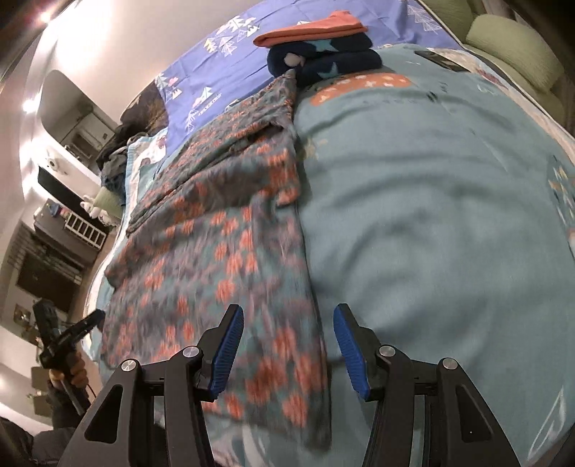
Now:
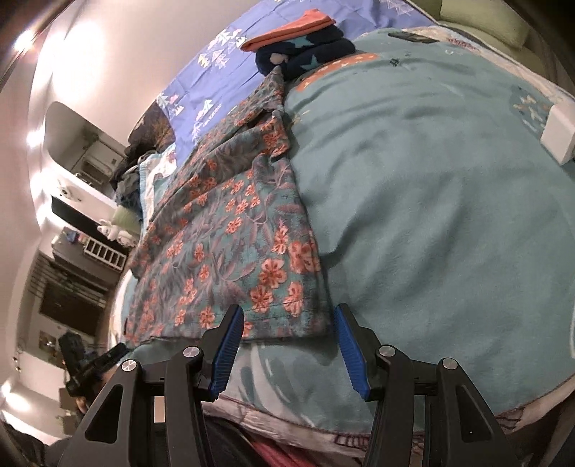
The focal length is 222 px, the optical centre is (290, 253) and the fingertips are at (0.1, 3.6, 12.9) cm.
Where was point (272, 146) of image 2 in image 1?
[278, 185]
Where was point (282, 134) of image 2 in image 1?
[293, 176]
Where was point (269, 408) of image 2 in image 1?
out of view
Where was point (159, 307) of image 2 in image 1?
[137, 339]
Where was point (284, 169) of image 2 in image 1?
[293, 229]
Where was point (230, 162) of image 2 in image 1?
[223, 189]
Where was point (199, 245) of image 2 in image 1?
[182, 295]
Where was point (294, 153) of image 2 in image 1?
[304, 203]
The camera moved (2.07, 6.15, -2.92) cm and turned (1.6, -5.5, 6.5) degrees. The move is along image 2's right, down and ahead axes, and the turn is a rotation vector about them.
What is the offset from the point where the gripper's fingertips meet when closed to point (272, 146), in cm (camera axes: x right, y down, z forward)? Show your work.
In image 1: (278, 185)
Lens distortion: too large to triangulate
Estimated depth ≈ 21.6 cm
Right of the camera ≈ -1.9 cm
Down from the camera ≈ -11.4 cm
From the fingertips = (right, down, depth) - fingertips = (-1.9, -11.4, 21.6) - (0.1, 3.6, 12.9) = (-2.0, -15.0, 8.7) cm
Between the fingers? no
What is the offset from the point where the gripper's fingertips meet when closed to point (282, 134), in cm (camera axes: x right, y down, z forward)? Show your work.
In image 1: (293, 176)
Lens distortion: too large to triangulate
Estimated depth ≈ 21.4 cm
Right of the camera ≈ -0.9 cm
Down from the camera ≈ -12.8 cm
From the fingertips = (right, down, depth) - fingertips = (-0.9, -12.8, 21.4) - (0.1, 3.6, 12.9) = (-1.0, -16.4, 8.5) cm
Between the fingers? no
